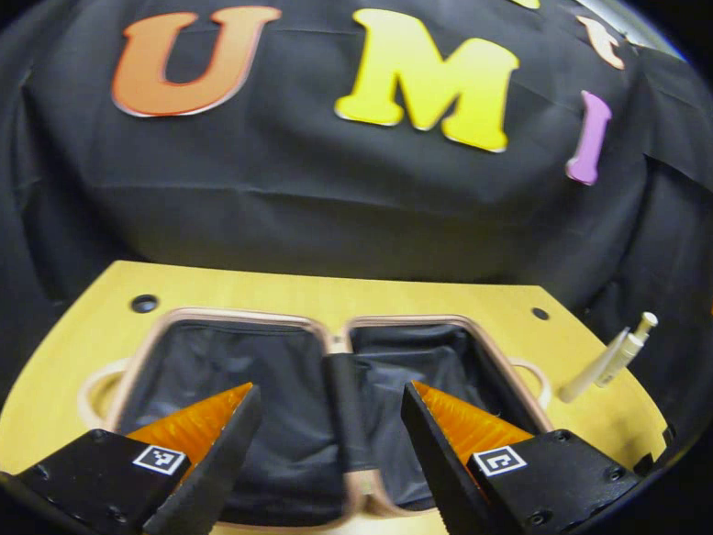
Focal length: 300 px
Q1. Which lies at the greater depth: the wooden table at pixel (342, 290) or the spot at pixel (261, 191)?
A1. My answer is the wooden table at pixel (342, 290).

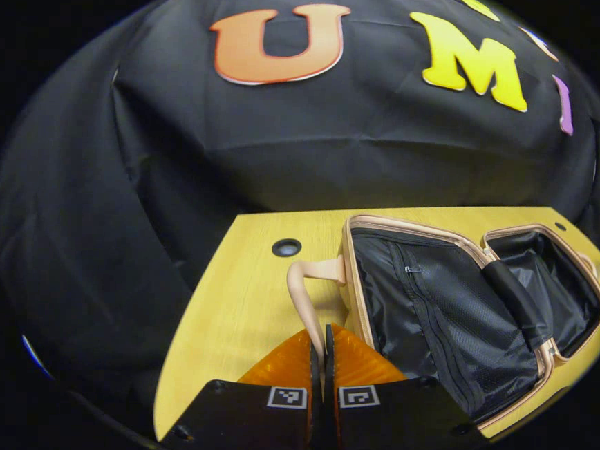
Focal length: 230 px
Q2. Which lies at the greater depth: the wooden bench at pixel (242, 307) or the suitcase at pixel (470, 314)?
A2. My answer is the wooden bench.

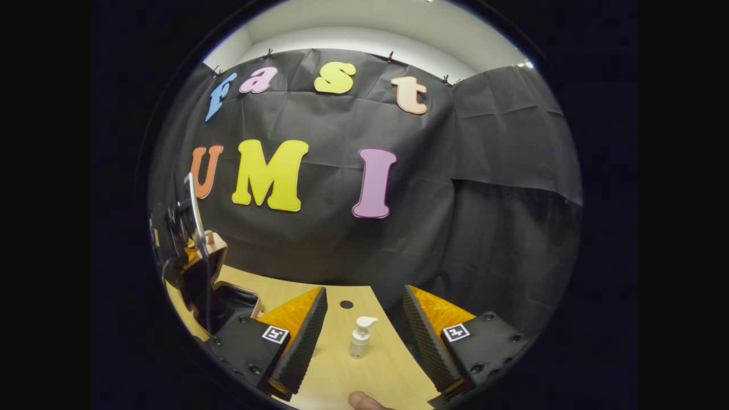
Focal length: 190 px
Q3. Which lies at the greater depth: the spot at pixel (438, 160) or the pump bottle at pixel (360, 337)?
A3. My answer is the spot at pixel (438, 160).

